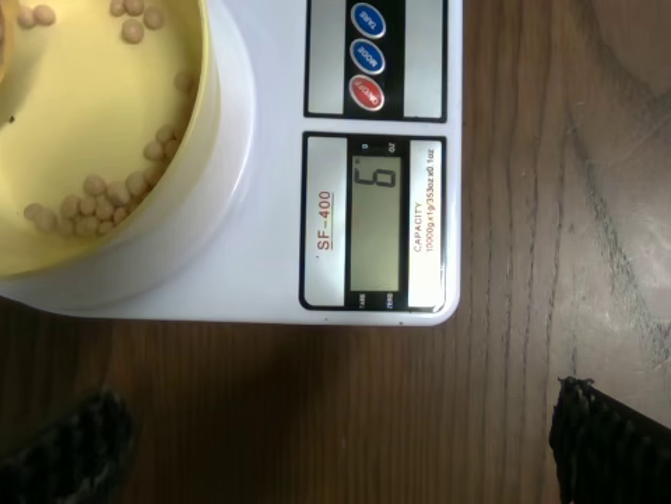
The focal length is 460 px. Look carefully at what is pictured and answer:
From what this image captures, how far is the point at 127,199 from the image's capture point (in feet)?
0.49

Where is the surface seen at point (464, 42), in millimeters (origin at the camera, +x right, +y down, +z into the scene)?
(56, -90, 194)

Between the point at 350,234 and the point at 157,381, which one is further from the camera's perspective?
the point at 157,381

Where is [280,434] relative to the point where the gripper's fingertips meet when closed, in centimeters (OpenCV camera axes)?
(-2.4, 4.3, 9.5)

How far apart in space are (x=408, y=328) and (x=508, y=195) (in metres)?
0.07

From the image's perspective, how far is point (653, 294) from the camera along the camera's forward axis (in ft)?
0.59

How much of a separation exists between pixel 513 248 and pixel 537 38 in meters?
0.09

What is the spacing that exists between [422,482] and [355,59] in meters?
0.17

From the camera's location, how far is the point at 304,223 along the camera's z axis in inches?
6.87

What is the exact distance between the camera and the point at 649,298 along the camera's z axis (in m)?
0.18

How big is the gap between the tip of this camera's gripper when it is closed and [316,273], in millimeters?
83

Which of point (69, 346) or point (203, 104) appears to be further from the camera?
point (69, 346)

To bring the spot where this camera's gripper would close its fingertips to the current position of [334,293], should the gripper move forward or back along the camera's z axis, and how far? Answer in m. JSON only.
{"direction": "forward", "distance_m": 0.078}

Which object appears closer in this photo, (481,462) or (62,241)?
(62,241)

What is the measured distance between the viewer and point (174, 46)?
0.510 ft

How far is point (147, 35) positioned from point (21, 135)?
5.6cm

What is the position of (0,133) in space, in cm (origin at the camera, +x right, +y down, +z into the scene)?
(-11.5, -4.1, 15.7)

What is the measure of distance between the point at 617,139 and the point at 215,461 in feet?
0.71

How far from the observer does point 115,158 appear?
153 mm

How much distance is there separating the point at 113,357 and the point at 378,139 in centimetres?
14.6

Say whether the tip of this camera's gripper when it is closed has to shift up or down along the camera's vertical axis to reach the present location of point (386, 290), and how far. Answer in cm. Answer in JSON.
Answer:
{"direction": "up", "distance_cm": 1.9}

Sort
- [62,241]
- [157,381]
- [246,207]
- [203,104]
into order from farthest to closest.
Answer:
[157,381]
[246,207]
[62,241]
[203,104]

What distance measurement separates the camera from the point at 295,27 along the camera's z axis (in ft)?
0.59

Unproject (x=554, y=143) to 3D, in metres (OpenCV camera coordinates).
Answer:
(0.092, -0.046, 0.189)

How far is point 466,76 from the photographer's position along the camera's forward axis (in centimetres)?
19.3

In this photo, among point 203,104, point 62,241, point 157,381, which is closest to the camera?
point 203,104

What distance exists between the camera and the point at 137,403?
19.7cm
